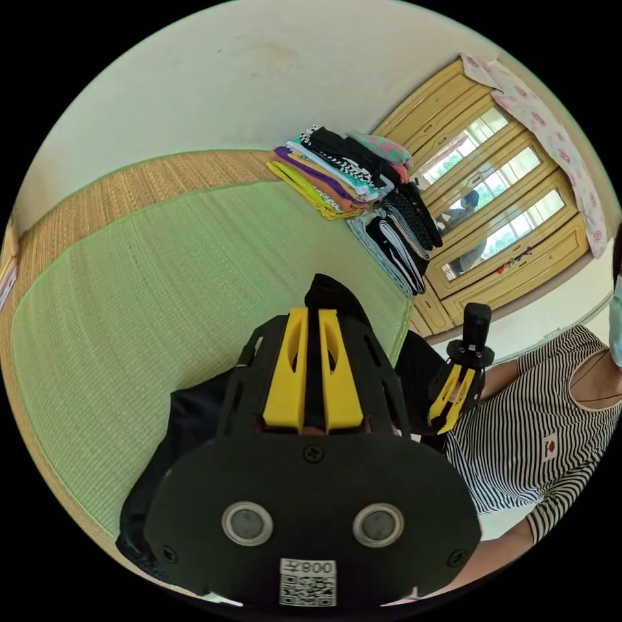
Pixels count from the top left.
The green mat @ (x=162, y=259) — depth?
0.286 m
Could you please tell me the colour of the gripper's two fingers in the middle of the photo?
The gripper's two fingers are yellow.
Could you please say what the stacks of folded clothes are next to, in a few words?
Next to the wooden cabinet
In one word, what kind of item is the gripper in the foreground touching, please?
Clothing
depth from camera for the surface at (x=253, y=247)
0.413 m
